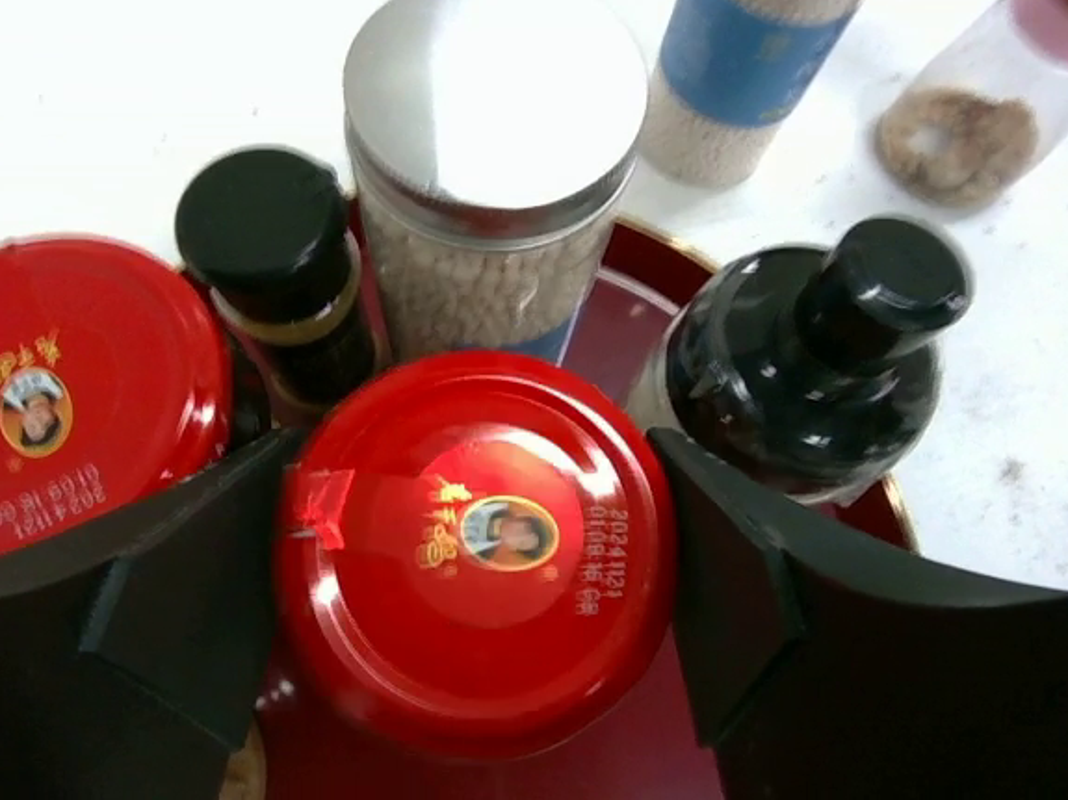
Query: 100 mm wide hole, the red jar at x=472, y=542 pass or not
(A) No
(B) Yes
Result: B
